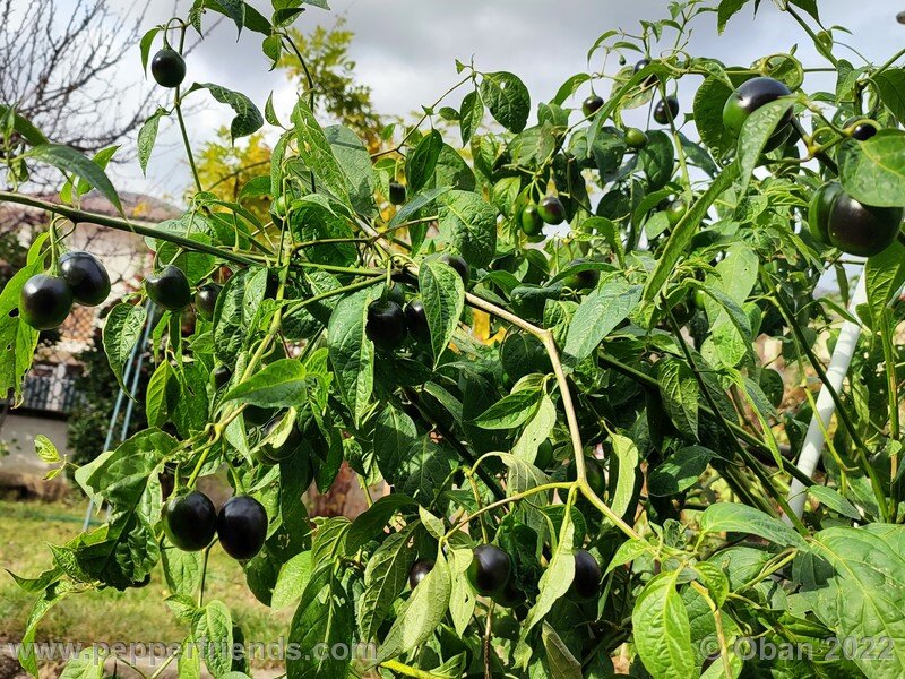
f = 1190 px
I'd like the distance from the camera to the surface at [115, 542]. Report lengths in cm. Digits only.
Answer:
42.6
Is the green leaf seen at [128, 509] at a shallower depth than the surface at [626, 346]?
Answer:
Yes.
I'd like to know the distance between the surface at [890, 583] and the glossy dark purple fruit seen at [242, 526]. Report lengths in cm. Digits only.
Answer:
23.9
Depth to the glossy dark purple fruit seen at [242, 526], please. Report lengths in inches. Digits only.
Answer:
17.3
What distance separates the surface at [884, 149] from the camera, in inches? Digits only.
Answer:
14.4
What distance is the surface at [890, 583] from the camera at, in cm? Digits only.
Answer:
43.2
